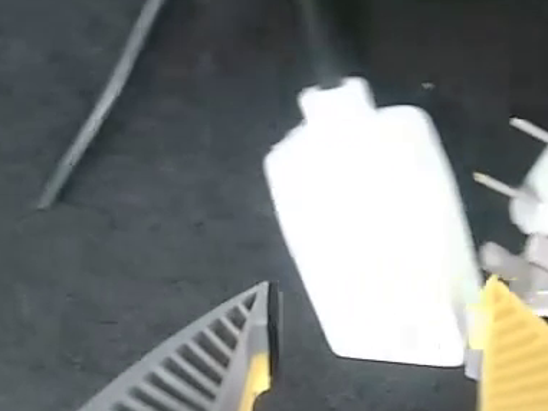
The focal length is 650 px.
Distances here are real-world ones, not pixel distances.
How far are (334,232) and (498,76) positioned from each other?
46mm

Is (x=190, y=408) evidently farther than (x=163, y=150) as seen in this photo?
No

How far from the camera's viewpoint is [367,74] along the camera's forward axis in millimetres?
127

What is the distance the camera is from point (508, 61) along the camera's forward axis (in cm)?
12.5

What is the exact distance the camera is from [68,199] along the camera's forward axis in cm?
14.3

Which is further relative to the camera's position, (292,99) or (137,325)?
(137,325)

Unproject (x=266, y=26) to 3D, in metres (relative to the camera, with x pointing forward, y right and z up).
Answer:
(0.124, -0.001, 0.034)

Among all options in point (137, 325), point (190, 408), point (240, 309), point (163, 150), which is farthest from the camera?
point (137, 325)

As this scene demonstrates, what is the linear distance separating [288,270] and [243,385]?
46 millimetres

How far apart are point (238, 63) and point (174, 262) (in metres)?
0.048

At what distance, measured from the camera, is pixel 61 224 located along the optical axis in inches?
5.76

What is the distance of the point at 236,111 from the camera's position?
0.434 feet

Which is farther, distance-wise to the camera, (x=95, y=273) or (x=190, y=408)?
(x=95, y=273)

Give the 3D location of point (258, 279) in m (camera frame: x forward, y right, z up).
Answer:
(0.150, -0.004, -0.017)

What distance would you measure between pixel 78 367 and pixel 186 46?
3.36 inches

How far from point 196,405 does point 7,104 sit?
75 millimetres

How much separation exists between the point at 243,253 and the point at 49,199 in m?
0.043

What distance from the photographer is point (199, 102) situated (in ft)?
0.433

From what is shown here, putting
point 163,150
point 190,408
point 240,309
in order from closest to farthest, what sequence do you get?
point 190,408, point 240,309, point 163,150

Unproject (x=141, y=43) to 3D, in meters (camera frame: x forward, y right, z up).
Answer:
(0.127, -0.025, 0.031)

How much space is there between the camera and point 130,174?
140 mm

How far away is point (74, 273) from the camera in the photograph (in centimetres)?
15.2

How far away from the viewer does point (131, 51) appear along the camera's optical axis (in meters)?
0.128
